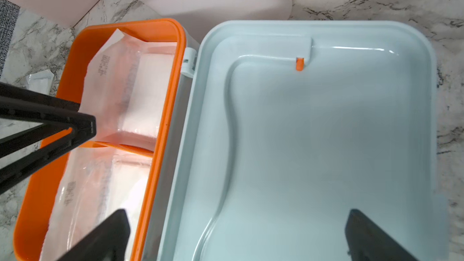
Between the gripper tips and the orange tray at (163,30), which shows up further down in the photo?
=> the gripper tips
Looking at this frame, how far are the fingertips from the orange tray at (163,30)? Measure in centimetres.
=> 16.9 cm
